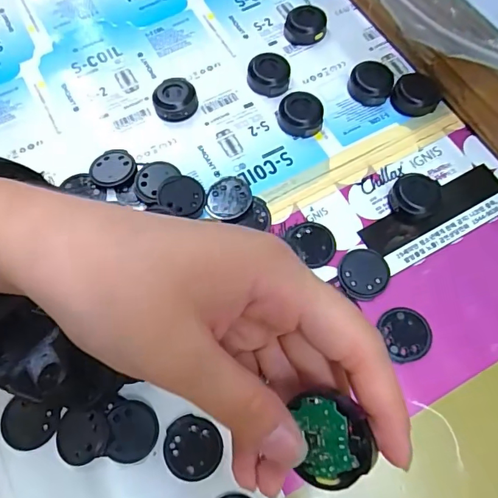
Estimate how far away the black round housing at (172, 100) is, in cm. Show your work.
Edge pixels: (152, 100), (198, 100)
Physical size ~ 3.1 cm
Apparent size = 198 - 152 = 46 px
Focal length ~ 460 px
Depth = focal length * physical size / apparent size = 460 * 3.1 / 46 = 31.0 cm
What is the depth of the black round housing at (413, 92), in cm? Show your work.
Edge pixels: (390, 96), (441, 96)
Physical size ~ 3.5 cm
Apparent size = 441 - 390 = 51 px
Depth = focal length * physical size / apparent size = 460 * 3.5 / 51 = 31.6 cm
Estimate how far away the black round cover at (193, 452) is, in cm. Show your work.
Edge pixels: (191, 414), (191, 481)
Physical size ~ 3.4 cm
Apparent size = 481 - 414 = 67 px
Depth = focal length * physical size / apparent size = 460 * 3.4 / 67 = 23.3 cm
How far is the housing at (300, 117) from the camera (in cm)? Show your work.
Edge pixels: (276, 114), (323, 114)
Physical size ~ 3.2 cm
Apparent size = 323 - 276 = 47 px
Depth = focal length * physical size / apparent size = 460 * 3.2 / 47 = 31.3 cm
